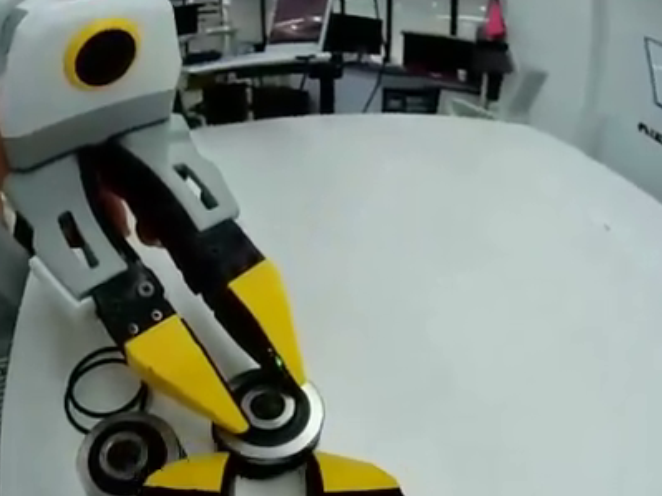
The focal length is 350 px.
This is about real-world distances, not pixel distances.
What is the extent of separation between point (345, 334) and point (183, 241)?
9.2 centimetres

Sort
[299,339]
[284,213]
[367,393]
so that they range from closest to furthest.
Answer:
[367,393] → [299,339] → [284,213]

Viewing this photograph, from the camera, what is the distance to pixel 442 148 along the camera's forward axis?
44.1 cm

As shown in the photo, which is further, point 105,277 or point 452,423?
point 452,423

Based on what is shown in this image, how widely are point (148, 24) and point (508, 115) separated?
1.87 m

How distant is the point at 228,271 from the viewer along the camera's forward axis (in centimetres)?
12.3

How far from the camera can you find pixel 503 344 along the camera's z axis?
176 millimetres

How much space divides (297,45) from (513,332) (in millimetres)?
603

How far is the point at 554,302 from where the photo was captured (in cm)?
20.7

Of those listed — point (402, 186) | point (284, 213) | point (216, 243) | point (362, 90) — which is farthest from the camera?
point (362, 90)

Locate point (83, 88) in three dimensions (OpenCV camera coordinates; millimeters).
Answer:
(-78, -56, 87)

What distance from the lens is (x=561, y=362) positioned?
0.17 m

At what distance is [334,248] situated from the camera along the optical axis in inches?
9.25

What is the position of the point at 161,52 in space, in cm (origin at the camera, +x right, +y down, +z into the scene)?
(-5.8, -7.4, 10.4)

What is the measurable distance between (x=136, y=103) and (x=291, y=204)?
0.17 meters

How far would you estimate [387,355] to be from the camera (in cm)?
16.5

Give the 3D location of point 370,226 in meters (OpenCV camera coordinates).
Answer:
(0.030, -0.016, 0.261)

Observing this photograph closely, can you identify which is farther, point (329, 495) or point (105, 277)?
point (105, 277)

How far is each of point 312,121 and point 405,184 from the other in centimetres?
22.9

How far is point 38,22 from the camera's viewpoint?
62mm

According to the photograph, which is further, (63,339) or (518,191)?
(518,191)

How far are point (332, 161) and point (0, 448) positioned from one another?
364mm

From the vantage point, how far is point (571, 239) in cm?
28.3
